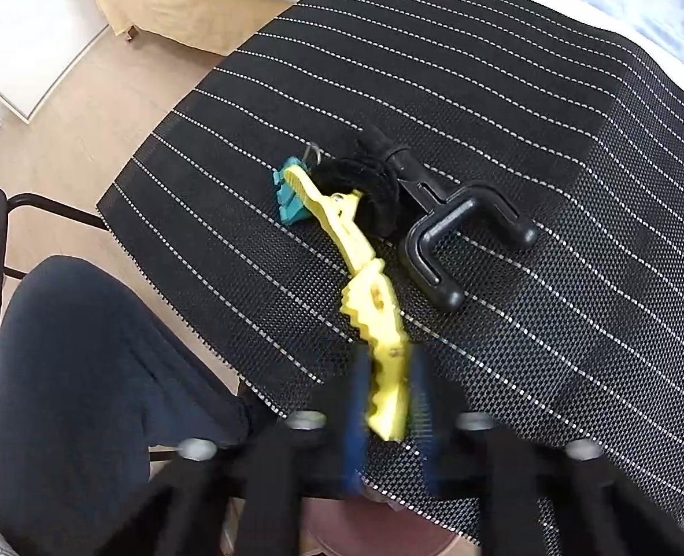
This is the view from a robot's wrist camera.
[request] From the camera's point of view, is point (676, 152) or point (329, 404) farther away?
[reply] point (676, 152)
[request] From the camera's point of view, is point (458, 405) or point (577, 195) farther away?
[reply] point (577, 195)
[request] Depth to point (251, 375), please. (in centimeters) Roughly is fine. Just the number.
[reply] 14
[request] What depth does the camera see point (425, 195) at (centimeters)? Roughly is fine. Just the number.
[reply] 13
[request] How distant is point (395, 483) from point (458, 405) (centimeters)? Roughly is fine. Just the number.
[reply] 5
